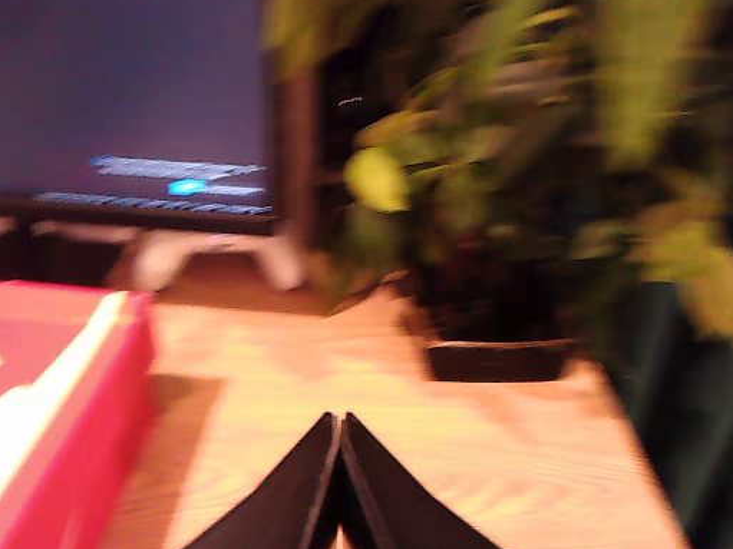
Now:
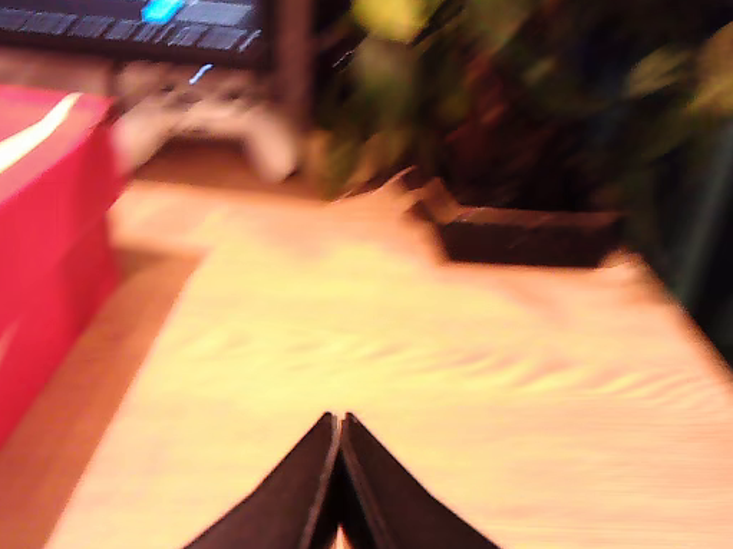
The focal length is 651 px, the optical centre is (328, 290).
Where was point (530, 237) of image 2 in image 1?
[501, 360]
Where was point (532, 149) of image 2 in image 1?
[505, 271]
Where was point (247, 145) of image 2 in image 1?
[259, 259]
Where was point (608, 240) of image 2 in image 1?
[568, 353]
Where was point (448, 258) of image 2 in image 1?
[433, 375]
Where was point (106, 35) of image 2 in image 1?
[139, 205]
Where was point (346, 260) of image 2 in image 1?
[346, 380]
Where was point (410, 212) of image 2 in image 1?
[401, 325]
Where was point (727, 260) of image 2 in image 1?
[688, 341]
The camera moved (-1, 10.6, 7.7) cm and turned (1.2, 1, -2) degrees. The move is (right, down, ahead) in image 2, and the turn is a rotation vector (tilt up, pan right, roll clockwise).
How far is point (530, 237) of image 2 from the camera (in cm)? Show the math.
Same point in image 1: (501, 360)
Lens distortion: small
Without the rotation = (501, 360) rotated by (-1.2, -1, 2) degrees = (487, 379)
Parallax in y = 379 - 237 = 142 px
Pixels from centre = 379 - 290 = 89 px
Depth = (focal length * move down - pixels from centre * move ahead) / parallax = (651 * 10.6 - 89 * 7.7) / 142 = (6900.6 - 685.3) / 142 = 6215.3 / 142 = 43.8 cm
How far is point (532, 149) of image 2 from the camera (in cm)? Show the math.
Same point in image 1: (505, 271)
Lens distortion: small
Without the rotation = (505, 271) rotated by (-1.2, -1, 2) degrees = (493, 291)
Parallax in y = 291 - 149 = 142 px
Pixels from centre = 291 - 290 = 1 px
Depth = (focal length * move down - pixels from centre * move ahead) / parallax = (651 * 10.6 - 1 * 7.7) / 142 = (6900.6 - 7.7) / 142 = 6892.9 / 142 = 48.5 cm
